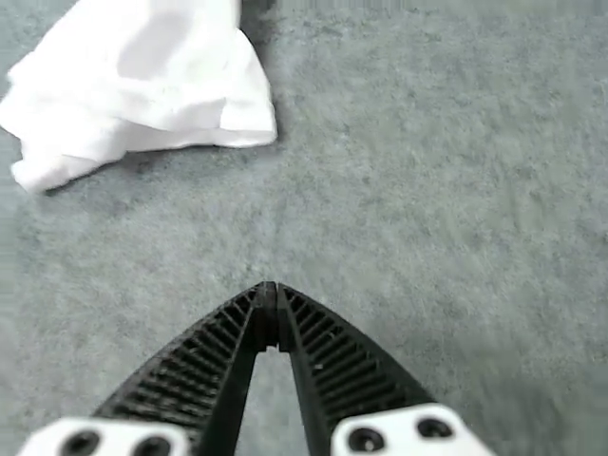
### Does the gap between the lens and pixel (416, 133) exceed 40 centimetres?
no

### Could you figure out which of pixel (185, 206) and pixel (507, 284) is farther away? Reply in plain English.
Of the two, pixel (185, 206) and pixel (507, 284), the farther is pixel (185, 206).

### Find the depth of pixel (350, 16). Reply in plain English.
From where the picture was taken, pixel (350, 16) is about 26.6 centimetres away.

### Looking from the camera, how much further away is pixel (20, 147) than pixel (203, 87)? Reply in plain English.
The depth of pixel (20, 147) minus the depth of pixel (203, 87) comes out to 6.1 centimetres.

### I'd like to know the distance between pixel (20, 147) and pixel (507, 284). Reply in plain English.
A straight line from pixel (20, 147) to pixel (507, 284) would be 28.9 centimetres long.

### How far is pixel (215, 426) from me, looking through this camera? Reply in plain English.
The distance from the camera to pixel (215, 426) is 8.3 centimetres.

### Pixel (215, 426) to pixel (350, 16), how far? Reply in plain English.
A straight line from pixel (215, 426) to pixel (350, 16) would be 25.1 centimetres long.

